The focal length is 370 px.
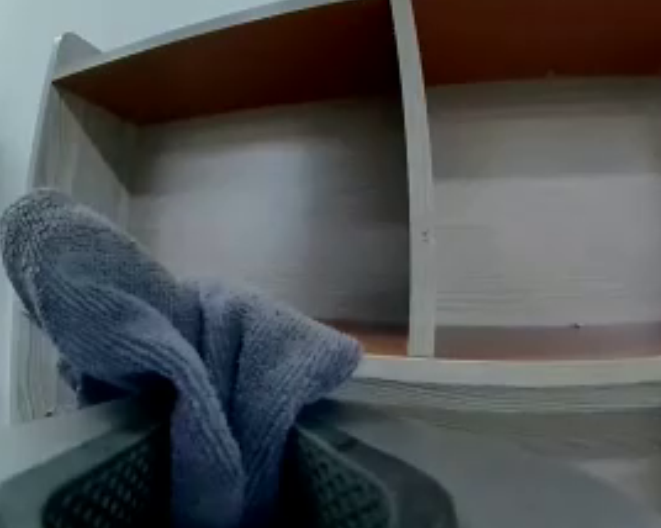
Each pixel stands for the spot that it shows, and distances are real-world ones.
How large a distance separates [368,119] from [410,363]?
0.23 meters

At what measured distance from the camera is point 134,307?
0.255 ft

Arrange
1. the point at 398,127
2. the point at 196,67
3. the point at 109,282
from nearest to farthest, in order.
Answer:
the point at 109,282 < the point at 196,67 < the point at 398,127

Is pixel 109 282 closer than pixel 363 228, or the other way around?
pixel 109 282

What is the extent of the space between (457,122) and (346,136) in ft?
0.32

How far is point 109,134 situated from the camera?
13.57 inches

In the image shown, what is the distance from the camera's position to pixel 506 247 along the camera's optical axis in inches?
12.00

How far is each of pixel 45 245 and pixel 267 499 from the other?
8.6 centimetres

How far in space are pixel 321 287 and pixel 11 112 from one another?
63.4 cm

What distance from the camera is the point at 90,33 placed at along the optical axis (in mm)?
440

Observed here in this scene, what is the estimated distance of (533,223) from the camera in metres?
0.30

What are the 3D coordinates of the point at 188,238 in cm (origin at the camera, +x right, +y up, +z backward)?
(-14.5, 2.5, -36.8)

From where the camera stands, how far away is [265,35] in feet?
0.77

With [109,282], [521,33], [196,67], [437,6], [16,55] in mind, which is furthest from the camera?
[16,55]

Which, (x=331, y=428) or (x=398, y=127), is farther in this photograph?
(x=398, y=127)

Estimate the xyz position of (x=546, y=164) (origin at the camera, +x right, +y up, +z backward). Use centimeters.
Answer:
(18.1, 7.6, -29.9)

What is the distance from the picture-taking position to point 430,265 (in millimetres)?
190

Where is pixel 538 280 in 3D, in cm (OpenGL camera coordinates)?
(16.6, -1.5, -29.8)

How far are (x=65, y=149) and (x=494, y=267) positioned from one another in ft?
1.30

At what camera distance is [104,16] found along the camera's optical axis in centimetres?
43.4

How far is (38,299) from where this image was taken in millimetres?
72

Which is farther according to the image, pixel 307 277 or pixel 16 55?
pixel 16 55

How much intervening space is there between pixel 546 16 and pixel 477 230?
0.17 meters
